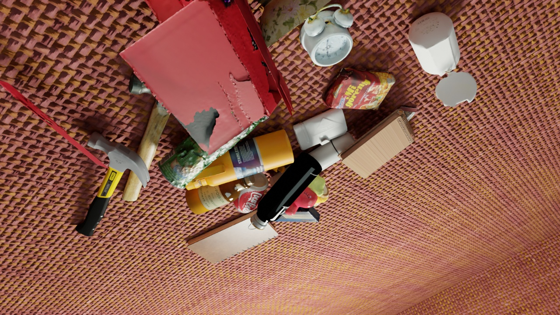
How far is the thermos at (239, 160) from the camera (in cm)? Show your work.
Edges: (186, 186), (293, 154)
Real size across the line of sight ≈ 23.5 cm
Size in the image = √((293 - 186)² + (186 - 154)²) = 112 px
Focal length ≈ 400 px
Depth = focal length · real size / size in the image = 400 · 23.5 / 112 = 83.9 cm
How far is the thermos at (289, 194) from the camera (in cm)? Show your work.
Edges: (314, 158), (254, 226)
Real size across the line of sight ≈ 21.2 cm
Size in the image = √((314 - 254)² + (226 - 158)²) = 91 px
Depth = focal length · real size / size in the image = 400 · 21.2 / 91 = 93.2 cm
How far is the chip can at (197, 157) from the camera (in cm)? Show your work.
Edges: (176, 187), (245, 131)
Real size across the line of sight ≈ 16.7 cm
Size in the image = √((245 - 176)² + (187 - 131)²) = 89 px
Depth = focal length · real size / size in the image = 400 · 16.7 / 89 = 75.1 cm
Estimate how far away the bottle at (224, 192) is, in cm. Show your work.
Edges: (186, 201), (253, 183)
Real size across the line of sight ≈ 15.7 cm
Size in the image = √((253 - 186)² + (201 - 183)²) = 69 px
Depth = focal length · real size / size in the image = 400 · 15.7 / 69 = 91.0 cm
